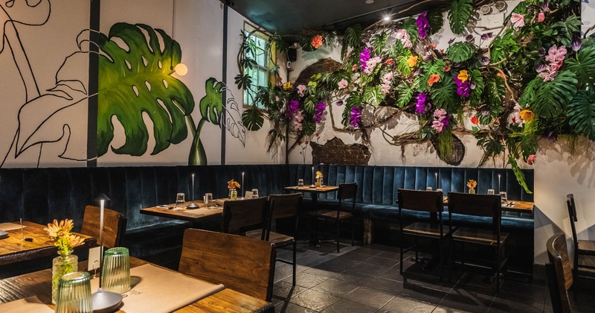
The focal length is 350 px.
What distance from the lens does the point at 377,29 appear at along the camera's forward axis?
5.62 metres

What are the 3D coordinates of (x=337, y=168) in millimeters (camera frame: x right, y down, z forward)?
(645, 199, 5730)

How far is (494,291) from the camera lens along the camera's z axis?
10.5ft

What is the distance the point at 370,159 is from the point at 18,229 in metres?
4.57

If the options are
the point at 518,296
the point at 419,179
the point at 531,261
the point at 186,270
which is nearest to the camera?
the point at 186,270

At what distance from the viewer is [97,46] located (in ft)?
11.6

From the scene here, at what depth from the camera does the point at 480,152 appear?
15.6 feet

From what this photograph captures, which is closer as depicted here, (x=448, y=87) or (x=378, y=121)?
(x=448, y=87)

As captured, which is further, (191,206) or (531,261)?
(531,261)

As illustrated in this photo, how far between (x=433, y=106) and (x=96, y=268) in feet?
15.2

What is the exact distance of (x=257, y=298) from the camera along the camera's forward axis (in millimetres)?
1074

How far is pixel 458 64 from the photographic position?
4598 mm

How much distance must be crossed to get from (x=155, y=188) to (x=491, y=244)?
134 inches

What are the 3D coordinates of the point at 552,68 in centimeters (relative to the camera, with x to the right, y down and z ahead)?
(266, -91, 368)

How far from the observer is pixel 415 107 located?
16.8ft

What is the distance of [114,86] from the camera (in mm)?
3697

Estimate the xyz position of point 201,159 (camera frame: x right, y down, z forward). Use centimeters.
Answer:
(-129, 5, 478)

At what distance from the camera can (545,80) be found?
3.72 m

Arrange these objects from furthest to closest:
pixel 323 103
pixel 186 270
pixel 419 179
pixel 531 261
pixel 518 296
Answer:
pixel 323 103 > pixel 419 179 > pixel 531 261 > pixel 518 296 > pixel 186 270

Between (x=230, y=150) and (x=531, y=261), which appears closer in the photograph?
(x=531, y=261)

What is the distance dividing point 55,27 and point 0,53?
53cm

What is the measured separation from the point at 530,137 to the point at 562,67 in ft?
2.65

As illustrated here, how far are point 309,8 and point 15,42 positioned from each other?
3606mm
